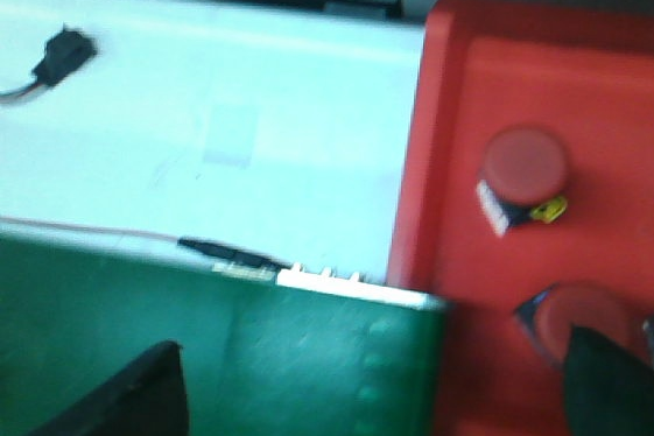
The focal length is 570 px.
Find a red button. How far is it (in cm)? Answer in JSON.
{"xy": [527, 168], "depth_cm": 24.6}
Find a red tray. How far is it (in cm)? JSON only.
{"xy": [641, 95], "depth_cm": 32.1}
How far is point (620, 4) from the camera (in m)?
0.272
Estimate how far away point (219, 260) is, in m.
0.330
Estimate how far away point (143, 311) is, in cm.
26.5
